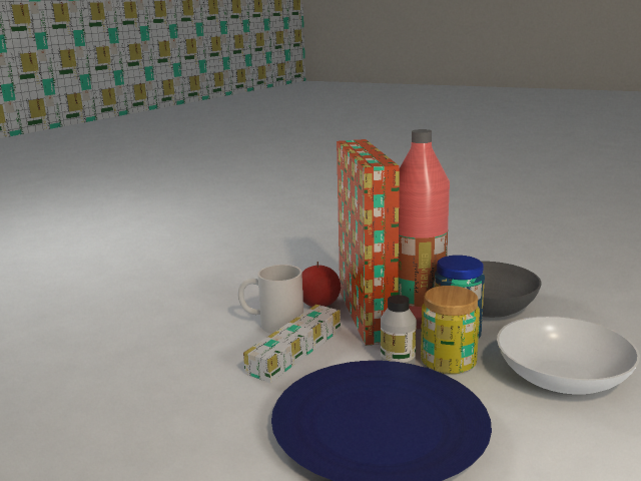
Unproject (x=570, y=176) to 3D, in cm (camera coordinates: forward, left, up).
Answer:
(194.2, -72.3, 18.4)

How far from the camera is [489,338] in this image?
3.386 ft

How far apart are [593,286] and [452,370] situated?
429 mm

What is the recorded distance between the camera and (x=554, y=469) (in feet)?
2.44

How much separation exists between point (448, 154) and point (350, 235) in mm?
1301

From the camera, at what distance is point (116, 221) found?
5.451 ft

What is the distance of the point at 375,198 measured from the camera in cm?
94.2

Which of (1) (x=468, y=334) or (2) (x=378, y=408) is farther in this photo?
(1) (x=468, y=334)

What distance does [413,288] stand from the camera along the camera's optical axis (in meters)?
1.04

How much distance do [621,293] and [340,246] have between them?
0.50 m

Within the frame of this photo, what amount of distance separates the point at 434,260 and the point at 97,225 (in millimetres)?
955

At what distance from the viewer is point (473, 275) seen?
975 millimetres

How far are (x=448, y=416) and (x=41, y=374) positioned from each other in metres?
0.59

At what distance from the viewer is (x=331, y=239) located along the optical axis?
58.42 inches

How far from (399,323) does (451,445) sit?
19.9cm

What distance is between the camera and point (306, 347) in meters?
0.99

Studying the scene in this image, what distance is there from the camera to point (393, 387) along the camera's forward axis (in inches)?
35.23

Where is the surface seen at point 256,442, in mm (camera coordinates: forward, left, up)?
(796, 77, -245)

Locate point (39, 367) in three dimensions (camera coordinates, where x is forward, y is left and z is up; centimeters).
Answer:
(97.7, 42.5, -19.2)
